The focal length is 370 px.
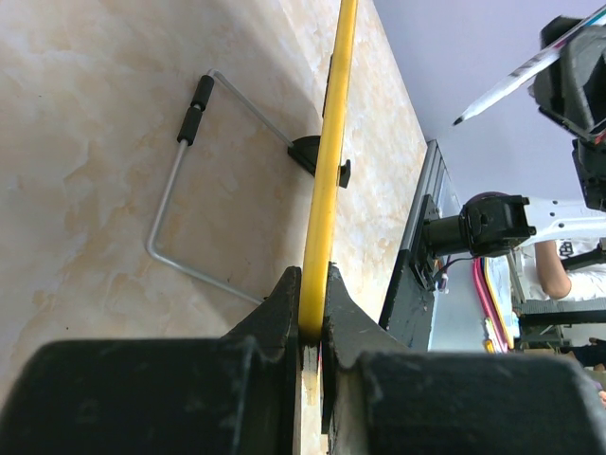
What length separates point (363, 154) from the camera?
481 mm

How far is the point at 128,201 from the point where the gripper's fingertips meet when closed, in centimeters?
11.5

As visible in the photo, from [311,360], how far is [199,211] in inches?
6.47

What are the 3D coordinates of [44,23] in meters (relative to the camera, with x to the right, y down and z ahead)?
(-0.129, -0.100, 0.179)

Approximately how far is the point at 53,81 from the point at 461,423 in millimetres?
219

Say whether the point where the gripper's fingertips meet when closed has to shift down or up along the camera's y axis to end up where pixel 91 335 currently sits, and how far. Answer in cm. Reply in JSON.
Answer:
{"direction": "down", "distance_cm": 3.1}

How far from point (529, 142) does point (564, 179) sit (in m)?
0.116

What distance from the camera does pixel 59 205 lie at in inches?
6.68

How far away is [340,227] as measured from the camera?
1.303 feet

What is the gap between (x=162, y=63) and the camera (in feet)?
0.769

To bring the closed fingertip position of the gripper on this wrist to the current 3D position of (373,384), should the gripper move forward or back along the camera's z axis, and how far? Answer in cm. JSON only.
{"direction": "back", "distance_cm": 10.9}

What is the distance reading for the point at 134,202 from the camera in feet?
0.663

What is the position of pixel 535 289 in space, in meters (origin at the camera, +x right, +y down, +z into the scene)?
(0.853, 0.230, 1.373)

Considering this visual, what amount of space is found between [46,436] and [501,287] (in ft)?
3.856

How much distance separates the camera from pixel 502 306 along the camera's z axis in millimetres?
1009

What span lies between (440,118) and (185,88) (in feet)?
2.212

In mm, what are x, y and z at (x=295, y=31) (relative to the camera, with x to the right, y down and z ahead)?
(-13, -210, 393)

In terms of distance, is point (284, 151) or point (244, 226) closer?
point (244, 226)

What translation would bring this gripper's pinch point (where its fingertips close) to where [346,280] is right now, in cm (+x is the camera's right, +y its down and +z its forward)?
(3.9, 3.5, 23.7)

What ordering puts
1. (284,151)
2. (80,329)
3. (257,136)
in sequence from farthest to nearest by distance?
1. (284,151)
2. (257,136)
3. (80,329)

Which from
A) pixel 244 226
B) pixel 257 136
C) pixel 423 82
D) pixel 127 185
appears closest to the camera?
pixel 127 185

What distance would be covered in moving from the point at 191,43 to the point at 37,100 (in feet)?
0.404

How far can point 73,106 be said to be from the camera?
7.21 inches

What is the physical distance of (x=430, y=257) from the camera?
596mm

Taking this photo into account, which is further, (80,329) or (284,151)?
(284,151)

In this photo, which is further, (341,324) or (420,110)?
(420,110)

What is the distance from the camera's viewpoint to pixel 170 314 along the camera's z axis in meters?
0.208
